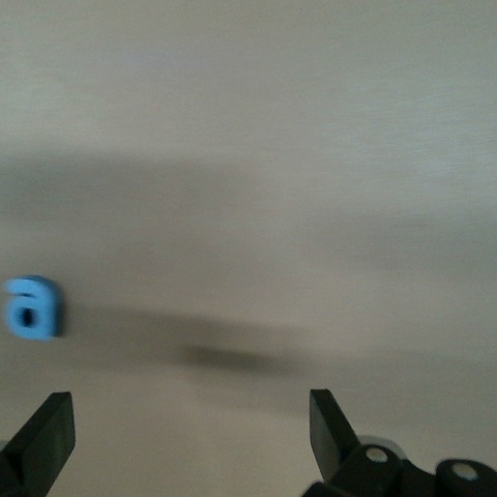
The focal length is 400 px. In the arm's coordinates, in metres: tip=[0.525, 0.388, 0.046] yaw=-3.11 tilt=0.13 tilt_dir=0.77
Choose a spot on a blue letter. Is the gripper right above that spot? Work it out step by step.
Blue letter: pixel (33, 311)
Spot straight below the gripper: (206, 343)
Error right in the picture ≈ -0.091 m
Error up in the picture ≈ 0.018 m
Picture right, in the arm's axes = (cos(yaw), sin(yaw)) = (cos(-3.11), sin(-3.11)) = (-1.000, -0.032)
Picture up, in the arm's axes = (-sin(yaw), cos(yaw)) = (0.032, -1.000)
Move = error right * picture right + error up * picture up = -0.091 * (-1.000, -0.032) + 0.018 * (0.032, -1.000) = (0.092, -0.015) m
Target = tip + move = (0.525, 0.388) + (0.092, -0.015) = (0.617, 0.373) m
Length of the move = sqrt(0.092^2 + (-0.015)^2) = 0.093 m
Lined up (within 0.02 m)? 0.093 >= 0.02, so no
